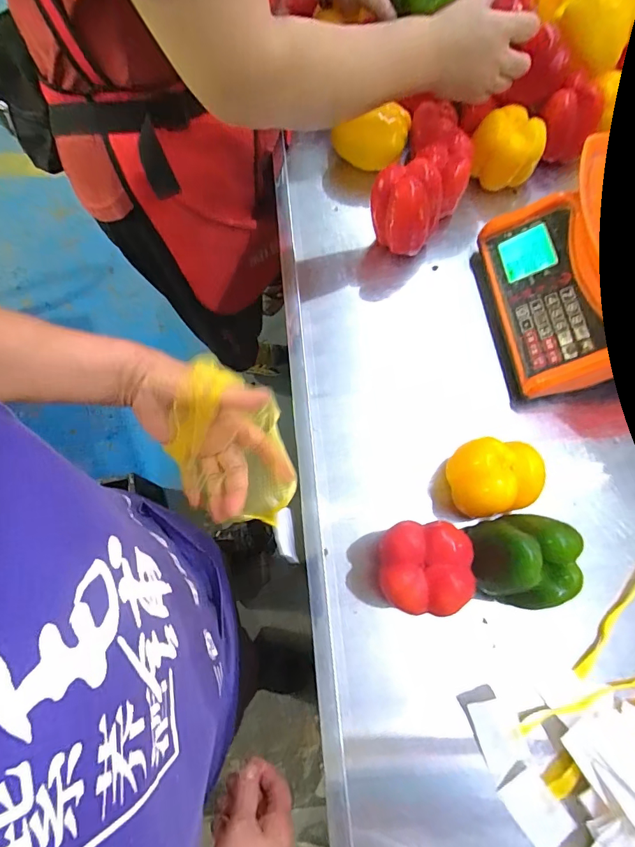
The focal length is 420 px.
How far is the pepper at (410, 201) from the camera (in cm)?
51.4
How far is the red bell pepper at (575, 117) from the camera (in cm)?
57.7
